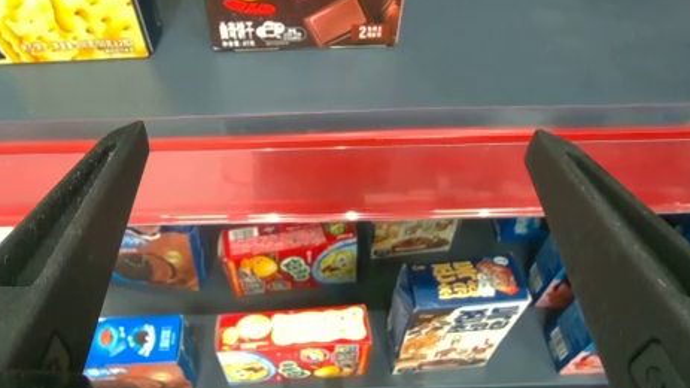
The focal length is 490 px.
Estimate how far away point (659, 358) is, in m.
0.078
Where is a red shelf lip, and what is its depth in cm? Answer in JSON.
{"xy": [438, 172], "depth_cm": 20.8}
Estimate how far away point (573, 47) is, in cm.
23.6
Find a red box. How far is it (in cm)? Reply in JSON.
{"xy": [295, 343], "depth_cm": 48.5}
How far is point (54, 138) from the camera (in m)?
0.217
